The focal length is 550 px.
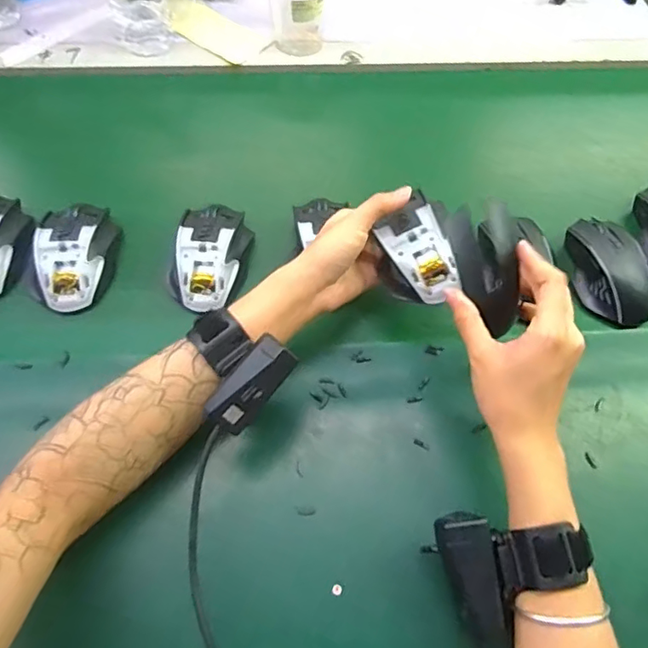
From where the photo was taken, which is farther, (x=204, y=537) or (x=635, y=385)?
(x=635, y=385)

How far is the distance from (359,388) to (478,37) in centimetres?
55.9

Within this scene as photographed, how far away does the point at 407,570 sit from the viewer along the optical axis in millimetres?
417

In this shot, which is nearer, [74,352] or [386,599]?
[386,599]

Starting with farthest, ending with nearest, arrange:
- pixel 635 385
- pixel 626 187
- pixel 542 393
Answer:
pixel 626 187 > pixel 635 385 > pixel 542 393

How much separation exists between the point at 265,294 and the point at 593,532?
0.313 meters

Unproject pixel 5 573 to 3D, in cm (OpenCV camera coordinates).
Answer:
(-17.0, 13.2, 31.8)

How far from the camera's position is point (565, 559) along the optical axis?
351 millimetres

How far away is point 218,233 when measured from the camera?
52.6 cm

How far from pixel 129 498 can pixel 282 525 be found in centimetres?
11.3

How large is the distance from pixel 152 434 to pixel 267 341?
10.4cm

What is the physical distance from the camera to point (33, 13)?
726mm

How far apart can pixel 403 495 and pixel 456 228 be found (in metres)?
0.210

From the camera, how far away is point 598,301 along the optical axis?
0.514 meters

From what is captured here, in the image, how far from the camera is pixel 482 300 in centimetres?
39.8

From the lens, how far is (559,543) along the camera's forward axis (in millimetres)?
354

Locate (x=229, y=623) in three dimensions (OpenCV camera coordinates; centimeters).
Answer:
(-6.3, 19.9, 39.6)

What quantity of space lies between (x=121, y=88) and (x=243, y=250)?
1.035ft

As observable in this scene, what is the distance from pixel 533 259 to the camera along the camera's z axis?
0.381 meters

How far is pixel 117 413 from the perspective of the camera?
15.50 inches

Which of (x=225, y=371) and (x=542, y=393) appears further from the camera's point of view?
(x=225, y=371)

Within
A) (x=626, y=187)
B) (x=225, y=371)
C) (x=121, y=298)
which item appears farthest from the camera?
(x=626, y=187)

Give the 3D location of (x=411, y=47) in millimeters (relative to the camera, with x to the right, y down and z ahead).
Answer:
(120, -379, 710)
